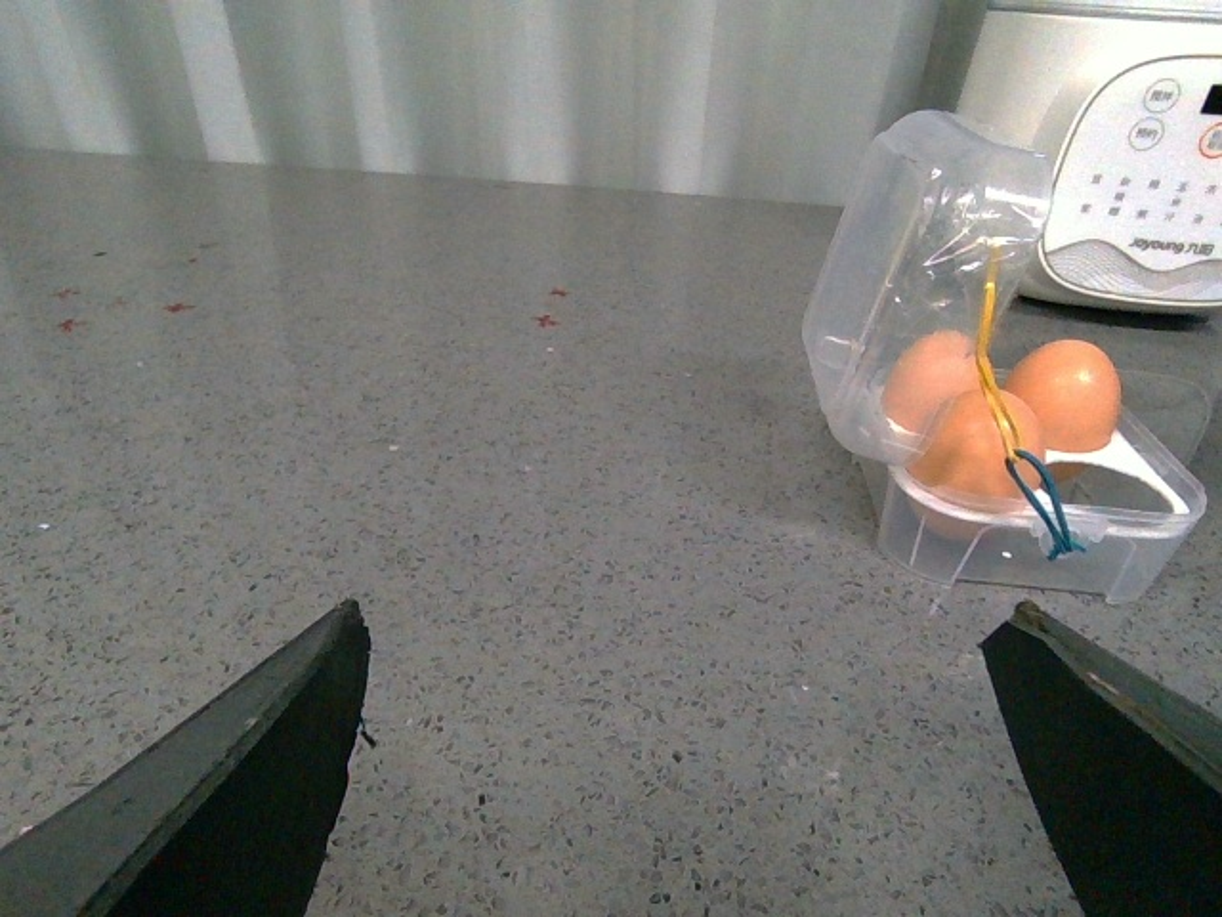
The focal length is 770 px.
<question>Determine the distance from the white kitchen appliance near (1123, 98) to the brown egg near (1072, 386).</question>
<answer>Approx. 25.0 cm.</answer>
